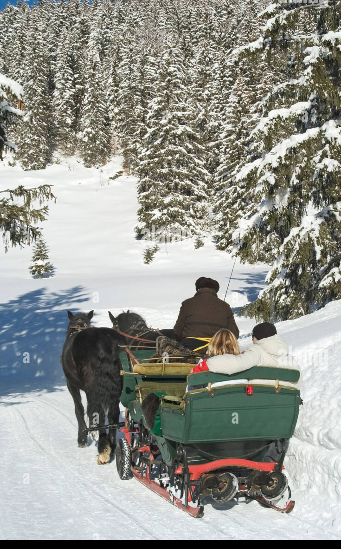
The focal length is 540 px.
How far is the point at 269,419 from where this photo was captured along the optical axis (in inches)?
196

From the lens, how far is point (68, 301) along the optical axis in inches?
924

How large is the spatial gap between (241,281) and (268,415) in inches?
841

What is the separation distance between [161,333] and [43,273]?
83.1 feet

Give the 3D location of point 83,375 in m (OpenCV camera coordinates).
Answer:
(-1.23, 1.44, 7.63)

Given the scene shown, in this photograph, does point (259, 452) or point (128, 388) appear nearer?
point (259, 452)

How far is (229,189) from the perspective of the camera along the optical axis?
112 feet

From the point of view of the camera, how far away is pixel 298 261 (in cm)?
1293

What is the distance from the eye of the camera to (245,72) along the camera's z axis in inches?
1537

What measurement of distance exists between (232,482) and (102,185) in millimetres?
55149

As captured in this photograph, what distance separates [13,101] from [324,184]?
7355mm

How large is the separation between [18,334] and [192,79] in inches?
1849

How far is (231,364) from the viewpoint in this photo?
489 centimetres

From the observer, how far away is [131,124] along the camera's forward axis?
59416 mm

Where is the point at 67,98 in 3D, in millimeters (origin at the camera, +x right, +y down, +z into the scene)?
(-13185, -22542, 67837)

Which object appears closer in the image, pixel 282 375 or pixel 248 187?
pixel 282 375

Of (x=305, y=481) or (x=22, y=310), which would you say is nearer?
(x=305, y=481)

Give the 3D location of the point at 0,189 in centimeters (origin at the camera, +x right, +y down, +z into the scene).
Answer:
(-1559, -777, 4883)

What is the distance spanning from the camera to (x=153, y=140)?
130 ft

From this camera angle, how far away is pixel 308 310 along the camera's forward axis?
46.0 ft

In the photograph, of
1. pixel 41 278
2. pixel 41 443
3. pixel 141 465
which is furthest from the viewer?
pixel 41 278

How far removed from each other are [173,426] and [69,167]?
204ft
